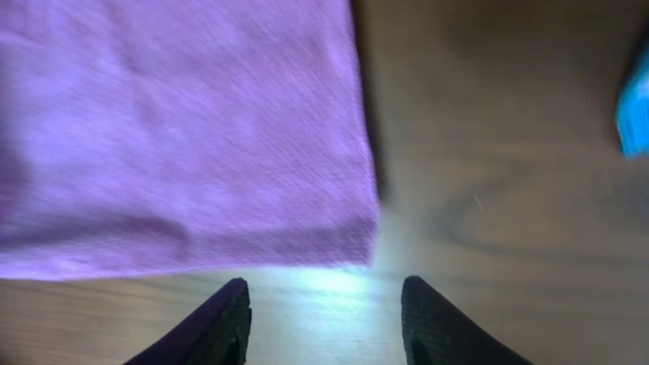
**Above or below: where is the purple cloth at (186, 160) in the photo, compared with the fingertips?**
Above

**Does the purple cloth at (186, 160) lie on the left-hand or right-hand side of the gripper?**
Left

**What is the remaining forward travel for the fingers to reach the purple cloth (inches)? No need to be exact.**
5 inches

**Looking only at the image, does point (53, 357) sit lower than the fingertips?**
Yes

